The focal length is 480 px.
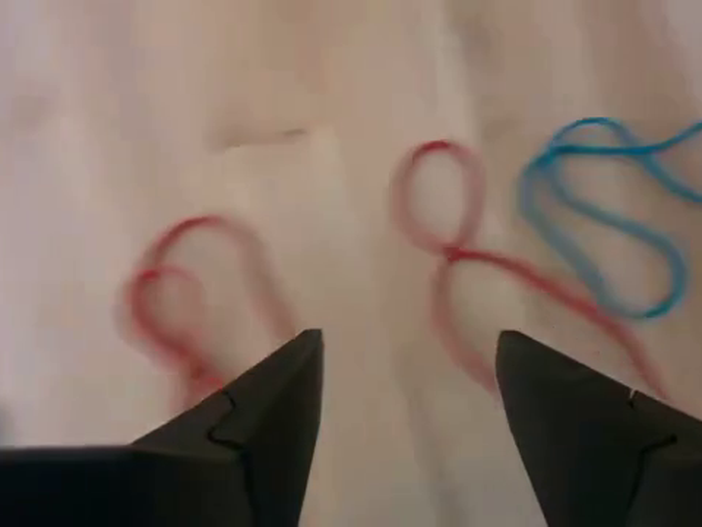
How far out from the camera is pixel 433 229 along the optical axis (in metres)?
0.16

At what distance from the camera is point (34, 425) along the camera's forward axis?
16.7cm

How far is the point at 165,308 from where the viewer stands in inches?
6.50

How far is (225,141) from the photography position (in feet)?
0.54

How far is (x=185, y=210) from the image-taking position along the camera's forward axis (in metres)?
0.17

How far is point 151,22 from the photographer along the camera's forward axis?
16.7cm

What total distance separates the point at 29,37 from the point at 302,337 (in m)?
0.15

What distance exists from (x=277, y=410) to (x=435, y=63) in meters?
0.14

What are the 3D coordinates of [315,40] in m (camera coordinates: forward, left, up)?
(0.164, 0.012, 0.077)

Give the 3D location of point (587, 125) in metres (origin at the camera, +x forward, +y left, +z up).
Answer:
(0.160, -0.082, 0.048)

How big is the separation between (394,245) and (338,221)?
0.81 inches

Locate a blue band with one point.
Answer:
[644, 151]

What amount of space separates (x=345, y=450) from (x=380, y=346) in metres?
0.04

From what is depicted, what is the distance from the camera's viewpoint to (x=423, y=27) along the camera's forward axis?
163mm

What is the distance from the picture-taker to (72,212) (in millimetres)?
167
